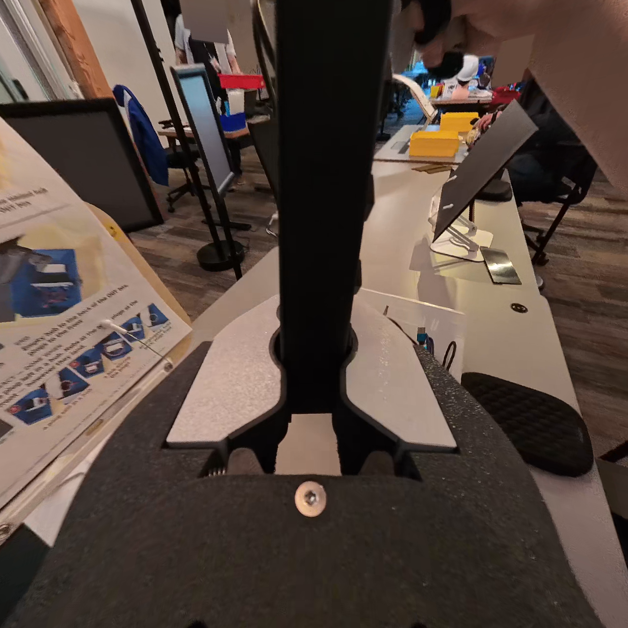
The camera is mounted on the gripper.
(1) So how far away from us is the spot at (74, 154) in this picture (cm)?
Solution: 62.9 cm
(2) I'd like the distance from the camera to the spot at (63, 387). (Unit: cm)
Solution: 27.9 cm
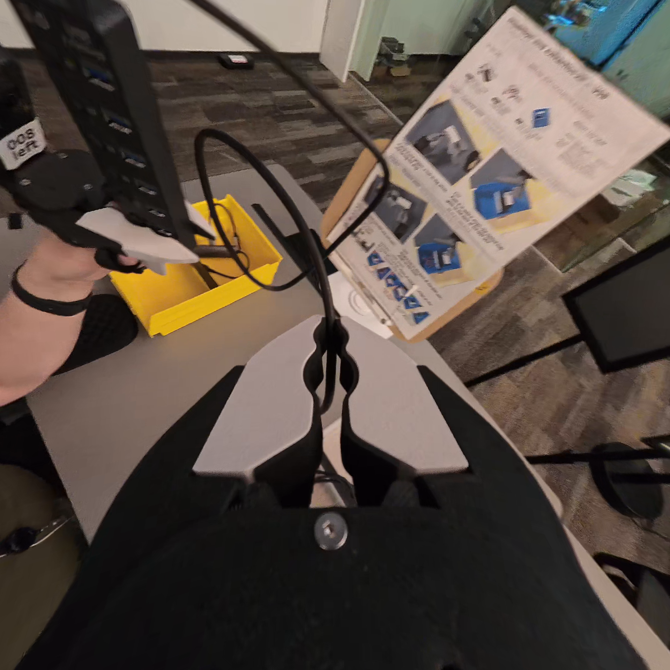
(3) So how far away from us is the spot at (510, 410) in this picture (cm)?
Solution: 159.9 cm
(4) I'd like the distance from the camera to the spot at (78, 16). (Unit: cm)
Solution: 12.2 cm
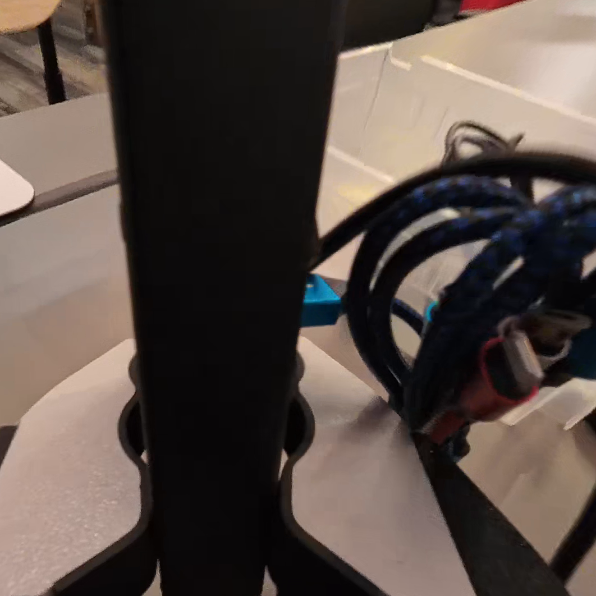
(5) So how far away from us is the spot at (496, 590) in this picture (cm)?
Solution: 6.4 cm
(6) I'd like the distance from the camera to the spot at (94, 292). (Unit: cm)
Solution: 30.3 cm
